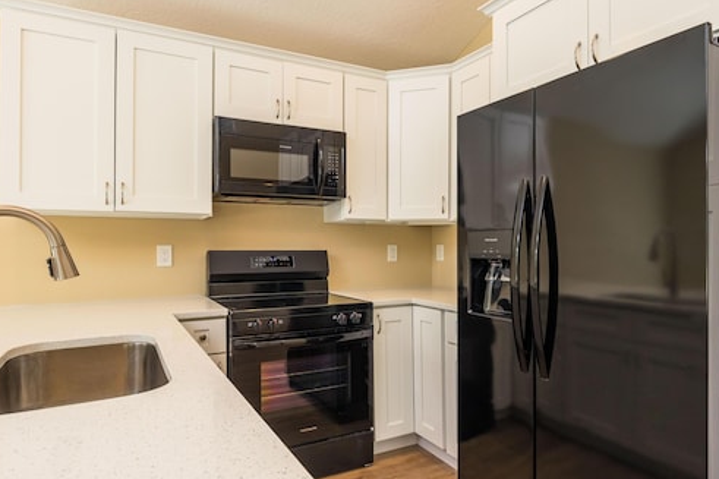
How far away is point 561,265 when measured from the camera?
4.81ft

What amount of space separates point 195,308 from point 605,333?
1.69 metres

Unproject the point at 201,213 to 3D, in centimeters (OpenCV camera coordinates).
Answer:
(-83, -14, 231)

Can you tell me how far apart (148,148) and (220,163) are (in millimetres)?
354

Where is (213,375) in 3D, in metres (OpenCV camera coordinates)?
(-0.35, 0.32, 1.04)

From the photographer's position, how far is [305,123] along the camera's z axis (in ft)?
8.37

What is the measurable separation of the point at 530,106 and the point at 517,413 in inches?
44.1

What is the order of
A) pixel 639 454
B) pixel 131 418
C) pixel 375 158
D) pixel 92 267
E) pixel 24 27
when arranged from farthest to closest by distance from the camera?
1. pixel 375 158
2. pixel 92 267
3. pixel 24 27
4. pixel 639 454
5. pixel 131 418

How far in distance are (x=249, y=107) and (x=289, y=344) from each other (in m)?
1.29

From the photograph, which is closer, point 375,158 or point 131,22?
point 131,22

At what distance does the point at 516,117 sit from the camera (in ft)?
5.41

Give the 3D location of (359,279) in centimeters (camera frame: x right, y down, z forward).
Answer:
(0, 28, 308)

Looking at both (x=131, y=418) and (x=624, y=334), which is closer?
(x=131, y=418)

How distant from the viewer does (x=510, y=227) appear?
1.66 metres

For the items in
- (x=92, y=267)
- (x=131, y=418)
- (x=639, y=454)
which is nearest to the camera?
(x=131, y=418)

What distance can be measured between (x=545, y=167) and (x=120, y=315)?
177cm

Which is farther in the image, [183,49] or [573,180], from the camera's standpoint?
[183,49]

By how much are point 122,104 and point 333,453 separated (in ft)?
6.73

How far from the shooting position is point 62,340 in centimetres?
135

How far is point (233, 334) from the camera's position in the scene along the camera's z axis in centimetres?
207

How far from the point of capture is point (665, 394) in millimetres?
1209

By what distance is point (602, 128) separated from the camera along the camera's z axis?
1355 millimetres

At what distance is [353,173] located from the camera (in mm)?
2712
